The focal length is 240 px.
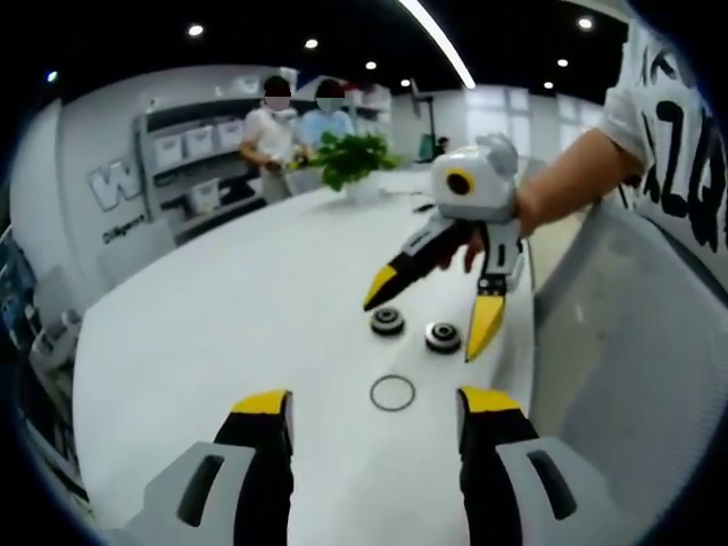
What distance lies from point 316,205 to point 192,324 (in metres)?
0.810

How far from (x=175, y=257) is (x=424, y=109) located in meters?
5.293

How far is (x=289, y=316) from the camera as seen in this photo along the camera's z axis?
348 millimetres

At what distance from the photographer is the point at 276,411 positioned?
8.1cm

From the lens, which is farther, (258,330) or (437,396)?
(258,330)

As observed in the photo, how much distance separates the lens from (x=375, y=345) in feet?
0.932

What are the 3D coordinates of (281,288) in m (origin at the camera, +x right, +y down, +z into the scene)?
(-0.162, 0.016, 0.423)

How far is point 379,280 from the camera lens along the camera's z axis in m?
0.235

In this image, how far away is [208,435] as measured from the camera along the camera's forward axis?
17.3 centimetres

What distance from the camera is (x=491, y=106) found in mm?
3621

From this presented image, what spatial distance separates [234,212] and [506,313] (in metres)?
2.943

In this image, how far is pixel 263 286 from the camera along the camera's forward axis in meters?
0.437

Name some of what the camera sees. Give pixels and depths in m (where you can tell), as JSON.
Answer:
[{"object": "ring", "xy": [393, 394]}, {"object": "plant", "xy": [354, 159], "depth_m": 0.819}]

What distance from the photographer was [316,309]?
0.358m

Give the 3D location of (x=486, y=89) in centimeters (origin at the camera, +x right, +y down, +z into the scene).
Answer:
(247.2, -405.1, 348.9)

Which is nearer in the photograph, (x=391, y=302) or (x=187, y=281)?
(x=391, y=302)

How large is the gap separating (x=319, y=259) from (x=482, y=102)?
17.990 ft

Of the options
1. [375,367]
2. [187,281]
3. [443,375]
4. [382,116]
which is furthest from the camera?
[382,116]
